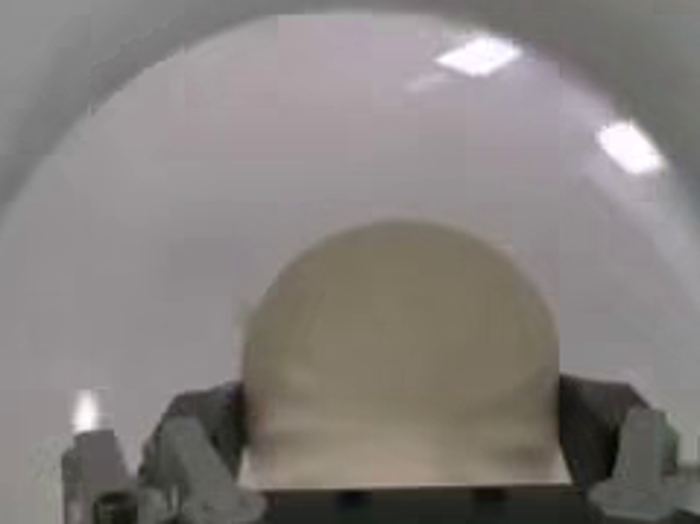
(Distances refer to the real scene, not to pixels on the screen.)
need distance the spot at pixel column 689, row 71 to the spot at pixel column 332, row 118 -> 11.3 centimetres
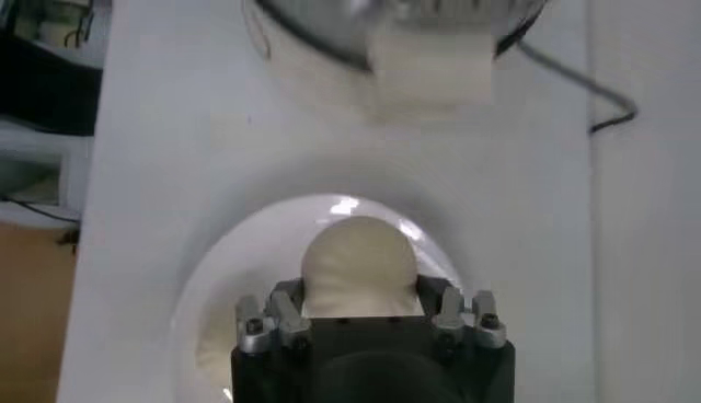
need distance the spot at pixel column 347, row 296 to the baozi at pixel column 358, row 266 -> 1.9 centimetres
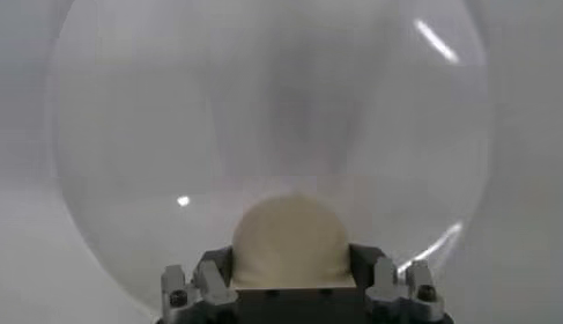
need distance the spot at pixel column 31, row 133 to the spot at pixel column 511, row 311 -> 28.7 centimetres
